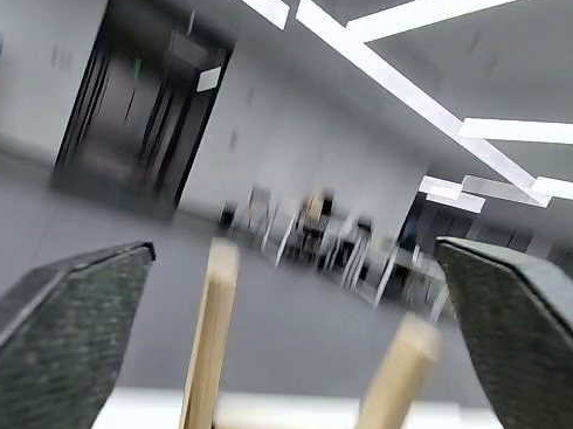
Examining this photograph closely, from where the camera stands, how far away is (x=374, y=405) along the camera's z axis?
6.23 inches

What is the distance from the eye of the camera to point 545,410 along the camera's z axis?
63mm

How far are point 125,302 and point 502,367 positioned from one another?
91 mm

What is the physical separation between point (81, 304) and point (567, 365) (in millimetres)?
97

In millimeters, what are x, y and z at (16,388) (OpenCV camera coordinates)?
(-49, 32, 66)

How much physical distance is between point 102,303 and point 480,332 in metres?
0.088

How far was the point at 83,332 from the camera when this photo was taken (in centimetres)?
8.0

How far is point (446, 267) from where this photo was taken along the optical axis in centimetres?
9.4

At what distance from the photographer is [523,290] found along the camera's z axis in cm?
6.6

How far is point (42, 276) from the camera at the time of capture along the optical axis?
77 millimetres

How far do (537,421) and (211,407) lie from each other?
0.417 ft

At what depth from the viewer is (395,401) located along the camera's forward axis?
0.151 metres

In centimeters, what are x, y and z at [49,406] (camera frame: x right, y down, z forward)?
(-4.8, 3.9, 7.3)

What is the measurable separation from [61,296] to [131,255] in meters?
0.021

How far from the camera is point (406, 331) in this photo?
0.158 meters

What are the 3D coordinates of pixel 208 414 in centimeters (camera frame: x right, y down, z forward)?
(-3.4, 8.7, 15.1)

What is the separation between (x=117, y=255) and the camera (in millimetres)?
89
